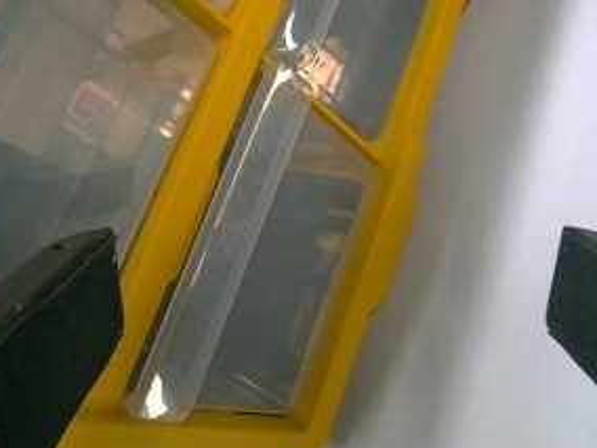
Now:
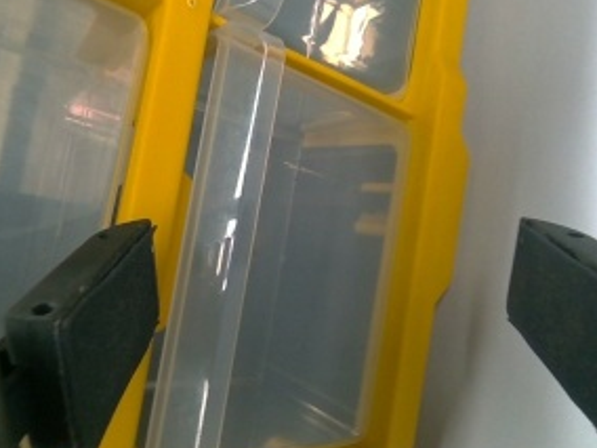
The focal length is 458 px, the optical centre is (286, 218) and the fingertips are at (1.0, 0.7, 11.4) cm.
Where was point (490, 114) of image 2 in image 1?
[437, 176]
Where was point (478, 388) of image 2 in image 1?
[390, 386]
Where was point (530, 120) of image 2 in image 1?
[465, 187]
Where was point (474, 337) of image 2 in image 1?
[394, 346]
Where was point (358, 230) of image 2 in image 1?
[317, 244]
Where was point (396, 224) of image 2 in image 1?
[351, 246]
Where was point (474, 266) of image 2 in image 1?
[403, 288]
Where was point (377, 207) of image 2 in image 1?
[337, 228]
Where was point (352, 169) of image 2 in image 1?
[322, 194]
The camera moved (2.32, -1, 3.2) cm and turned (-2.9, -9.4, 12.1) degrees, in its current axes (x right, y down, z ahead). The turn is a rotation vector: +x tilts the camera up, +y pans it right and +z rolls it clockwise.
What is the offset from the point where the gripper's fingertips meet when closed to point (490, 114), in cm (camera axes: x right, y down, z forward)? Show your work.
Same point in image 1: (437, 176)
Lens distortion: small
Without the rotation = (437, 176) rotated by (2.9, 9.4, -12.1) degrees = (511, 107)
Disparity in x = 511 - 490 = 21 px
Pixels from centre = 511 - 286 = 225 px
Depth = (focal length × move right - pixels from centre × move ahead) / disparity = (458 × 2.32 - 225 × 3.2) / 21 = (1062.56 - 720) / 21 = 342.56 / 21 = 16.3 cm
Right of the camera = (x - centre x) × depth / focal length = (490 - 286) × 16.3 / 458 = 7.3 cm
Down from the camera = (y - centre y) × depth / focal length = (114 - 218) × 16.3 / 458 = -3.7 cm
Offset = (right, down, depth) - fingertips = (7.3, -3.7, 16.3) - (1.0, 0.7, 11.4) = (6.3, -4.4, 4.9) cm
Between the fingers? no
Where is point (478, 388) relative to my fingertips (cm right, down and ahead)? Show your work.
Same point in image 1: (390, 386)
Lens distortion: small
Without the rotation = (390, 386) rotated by (2.9, 9.4, -12.1) degrees = (503, 335)
Disparity in y = 335 - 388 = -53 px
Pixels from centre = 335 - 218 = 117 px
Depth = (focal length × move down - pixels from centre × move ahead) / disparity = (458 × (-1) - 117 × 3.2) / (-53) = (-458 - 374.4) / (-53) = -832.4 / (-53) = 15.7 cm
Right of the camera = (x - centre x) × depth / focal length = (478 - 286) × 15.7 / 458 = 6.6 cm
Down from the camera = (y - centre y) × depth / focal length = (388 - 218) × 15.7 / 458 = 5.8 cm
Offset = (right, down, depth) - fingertips = (6.6, 5.8, 15.7) - (1.0, 0.7, 11.4) = (5.6, 5.1, 4.3) cm
Between the fingers? no
